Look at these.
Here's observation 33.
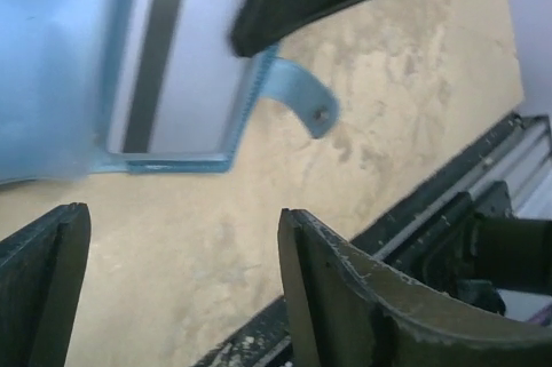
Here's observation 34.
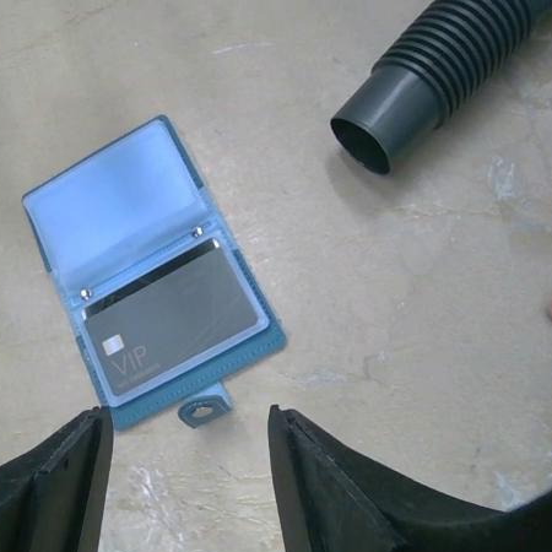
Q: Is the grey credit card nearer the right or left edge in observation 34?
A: left
